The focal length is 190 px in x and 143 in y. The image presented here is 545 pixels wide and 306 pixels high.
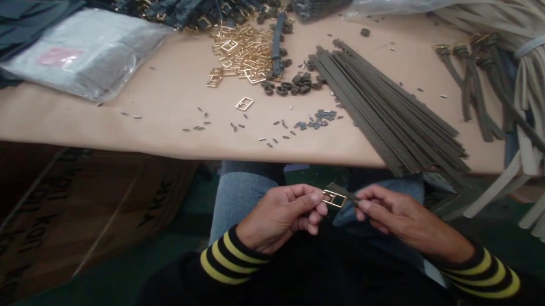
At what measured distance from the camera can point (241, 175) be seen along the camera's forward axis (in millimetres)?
336

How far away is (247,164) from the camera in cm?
33.7

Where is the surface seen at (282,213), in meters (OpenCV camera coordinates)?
(0.012, 0.083, 0.218)

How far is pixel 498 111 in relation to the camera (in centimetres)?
25.3

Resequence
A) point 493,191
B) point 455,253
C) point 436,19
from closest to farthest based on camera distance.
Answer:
1. point 455,253
2. point 493,191
3. point 436,19

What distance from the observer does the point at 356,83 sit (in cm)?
28.4

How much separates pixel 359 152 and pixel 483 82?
289mm

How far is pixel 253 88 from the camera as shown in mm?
320

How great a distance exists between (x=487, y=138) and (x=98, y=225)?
985 mm

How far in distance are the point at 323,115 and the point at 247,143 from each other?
130mm

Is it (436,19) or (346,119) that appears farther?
(436,19)

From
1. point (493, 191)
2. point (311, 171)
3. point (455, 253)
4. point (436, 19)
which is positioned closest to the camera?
point (455, 253)

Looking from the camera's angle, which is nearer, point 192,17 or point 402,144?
point 402,144

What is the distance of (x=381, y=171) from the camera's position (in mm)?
300

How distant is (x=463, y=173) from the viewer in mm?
233

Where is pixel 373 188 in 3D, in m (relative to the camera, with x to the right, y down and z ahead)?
(0.128, 0.060, 0.238)

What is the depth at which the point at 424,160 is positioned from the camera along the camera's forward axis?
9.52 inches

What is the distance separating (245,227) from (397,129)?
260 mm

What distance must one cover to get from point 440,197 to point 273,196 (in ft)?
2.676

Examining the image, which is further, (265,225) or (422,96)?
(422,96)

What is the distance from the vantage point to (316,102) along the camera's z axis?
0.297 meters

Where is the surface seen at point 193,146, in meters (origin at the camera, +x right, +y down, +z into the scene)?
(-0.112, -0.015, 0.301)

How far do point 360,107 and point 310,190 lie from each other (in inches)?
7.22
